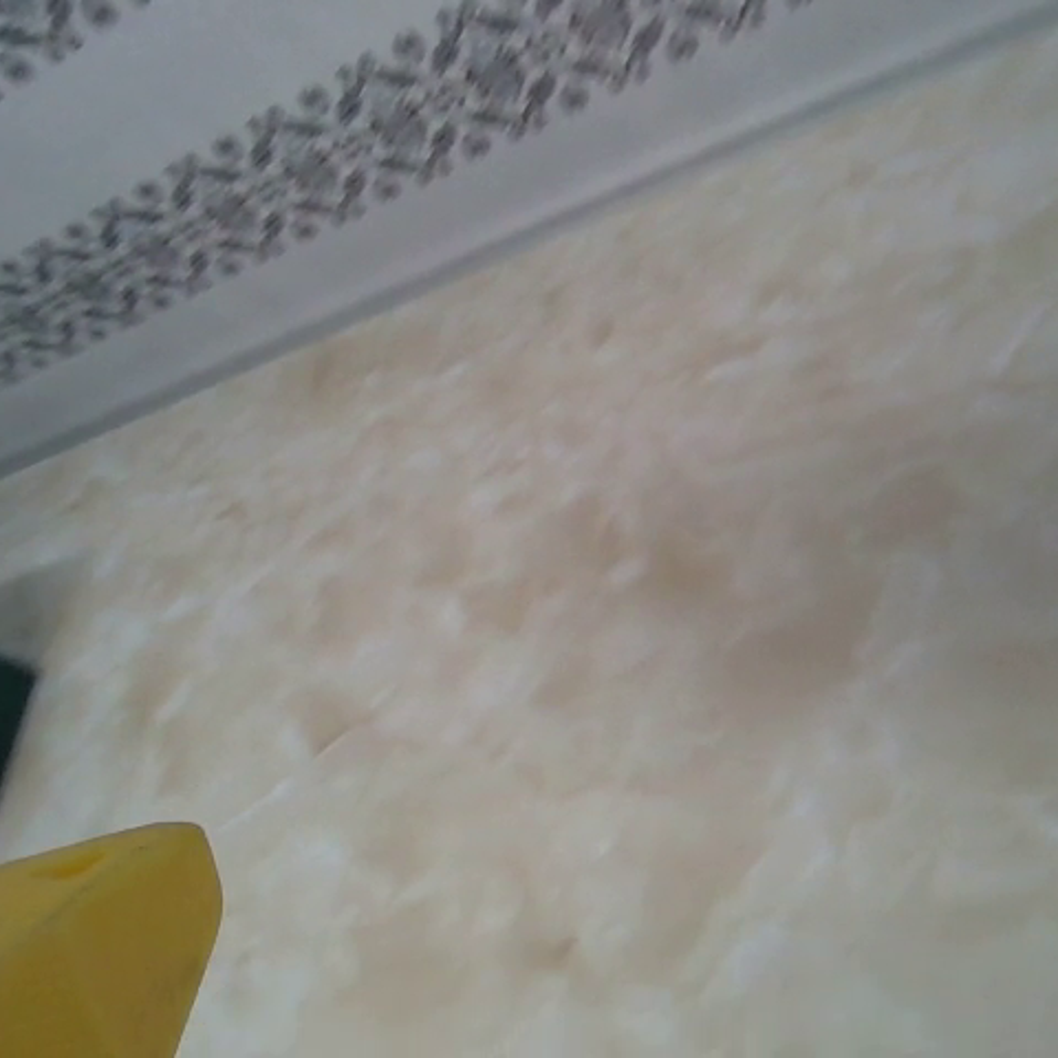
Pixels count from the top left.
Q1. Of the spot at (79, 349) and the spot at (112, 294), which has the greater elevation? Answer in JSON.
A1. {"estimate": "spot at (112, 294)"}

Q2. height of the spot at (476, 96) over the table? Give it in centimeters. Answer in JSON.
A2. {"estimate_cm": 6.5}

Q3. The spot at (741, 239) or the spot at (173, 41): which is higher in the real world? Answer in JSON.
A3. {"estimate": "spot at (173, 41)"}

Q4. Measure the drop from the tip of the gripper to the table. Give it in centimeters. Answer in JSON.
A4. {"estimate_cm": 16.4}

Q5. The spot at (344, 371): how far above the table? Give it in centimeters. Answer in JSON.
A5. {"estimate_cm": 0.0}

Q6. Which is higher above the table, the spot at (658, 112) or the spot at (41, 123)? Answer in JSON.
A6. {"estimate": "spot at (41, 123)"}

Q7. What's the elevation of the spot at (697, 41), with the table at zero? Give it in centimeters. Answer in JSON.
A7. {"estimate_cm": 4.2}

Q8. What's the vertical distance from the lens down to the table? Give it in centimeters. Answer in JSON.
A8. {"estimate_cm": 25.2}

